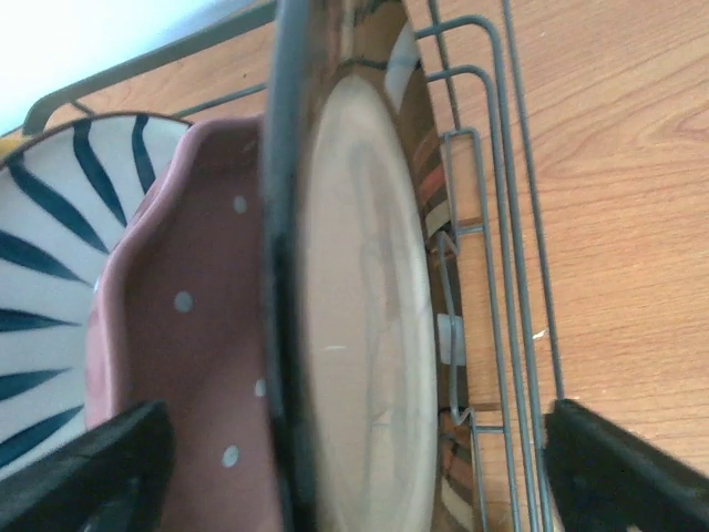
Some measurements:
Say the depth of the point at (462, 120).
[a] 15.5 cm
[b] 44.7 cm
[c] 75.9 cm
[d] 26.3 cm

[d] 26.3 cm

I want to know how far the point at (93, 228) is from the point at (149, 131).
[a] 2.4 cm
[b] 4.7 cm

[b] 4.7 cm

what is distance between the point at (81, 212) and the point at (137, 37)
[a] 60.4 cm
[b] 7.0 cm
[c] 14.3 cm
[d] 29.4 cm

[d] 29.4 cm

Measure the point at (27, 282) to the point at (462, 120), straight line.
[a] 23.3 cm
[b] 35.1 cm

[a] 23.3 cm

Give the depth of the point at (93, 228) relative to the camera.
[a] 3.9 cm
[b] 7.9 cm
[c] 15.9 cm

[c] 15.9 cm

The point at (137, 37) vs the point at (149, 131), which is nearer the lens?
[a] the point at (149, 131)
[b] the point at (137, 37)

[a] the point at (149, 131)

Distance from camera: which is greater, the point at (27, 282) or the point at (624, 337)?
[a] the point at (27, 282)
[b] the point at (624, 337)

[b] the point at (624, 337)

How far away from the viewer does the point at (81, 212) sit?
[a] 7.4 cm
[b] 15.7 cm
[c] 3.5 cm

[b] 15.7 cm

